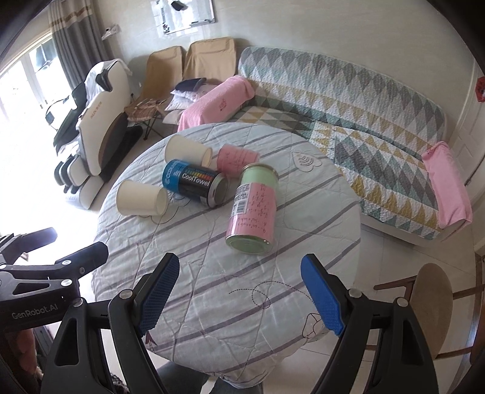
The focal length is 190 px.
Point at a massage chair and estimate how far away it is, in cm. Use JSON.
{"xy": [97, 136], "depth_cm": 118.8}
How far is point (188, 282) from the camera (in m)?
0.265
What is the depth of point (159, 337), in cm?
21.6
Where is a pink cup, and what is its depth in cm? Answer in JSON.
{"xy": [238, 160], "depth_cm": 32.7}
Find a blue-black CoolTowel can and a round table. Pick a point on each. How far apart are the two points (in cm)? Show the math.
Blue-black CoolTowel can: pixel (195, 183), depth ~ 30.3 cm
Round table: pixel (242, 303), depth ~ 24.2 cm
Offset in the image plane ~ 19.2 cm
Depth offset = 30.3 - 24.2 = 6.1 cm
Total distance = sqrt(offset in the image plane**2 + depth offset**2) = sqrt(19.2**2 + 6.1**2) = 20.1 cm
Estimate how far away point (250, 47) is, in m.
1.007
